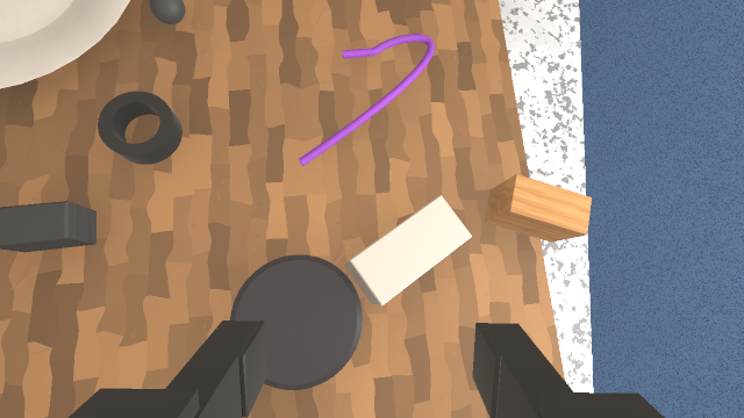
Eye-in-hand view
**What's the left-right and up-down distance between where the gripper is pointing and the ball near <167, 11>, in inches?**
Shift it 6.2 in left and 6.9 in up.

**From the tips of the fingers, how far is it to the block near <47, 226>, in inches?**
Around 8.9 in, I'd say.

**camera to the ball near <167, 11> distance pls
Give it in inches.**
Somewhere near 11.4 in.

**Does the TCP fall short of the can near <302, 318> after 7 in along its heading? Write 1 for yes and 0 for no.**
0

